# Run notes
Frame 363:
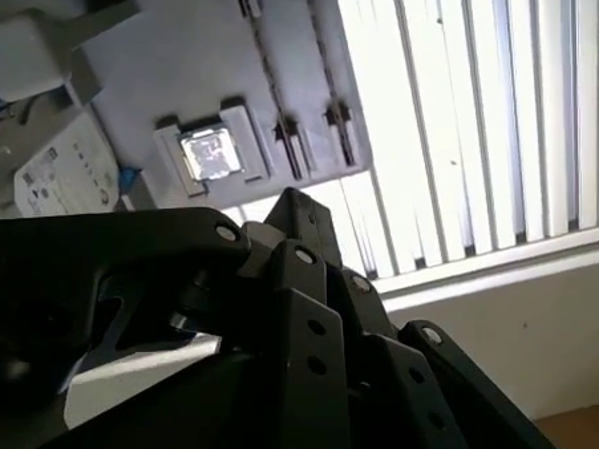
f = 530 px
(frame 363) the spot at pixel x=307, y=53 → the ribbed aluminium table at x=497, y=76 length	12.7 centimetres
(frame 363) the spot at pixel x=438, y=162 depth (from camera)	38.1 centimetres
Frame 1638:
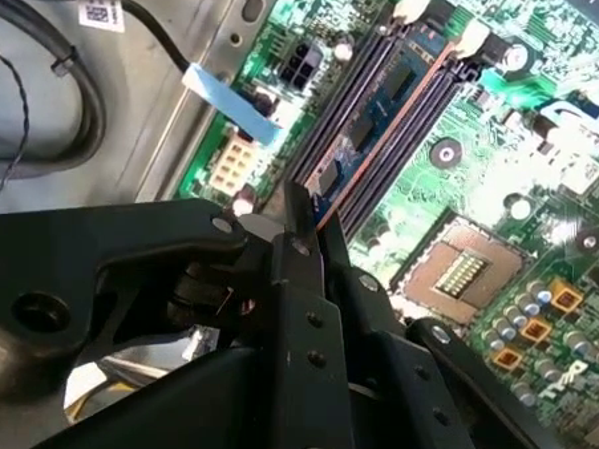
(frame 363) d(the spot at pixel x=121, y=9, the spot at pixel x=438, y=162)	23.2 centimetres
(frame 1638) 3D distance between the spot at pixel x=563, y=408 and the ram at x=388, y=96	18.9 centimetres
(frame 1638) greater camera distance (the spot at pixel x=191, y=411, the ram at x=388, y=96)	the ram at x=388, y=96
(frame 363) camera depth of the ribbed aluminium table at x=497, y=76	35.1 centimetres
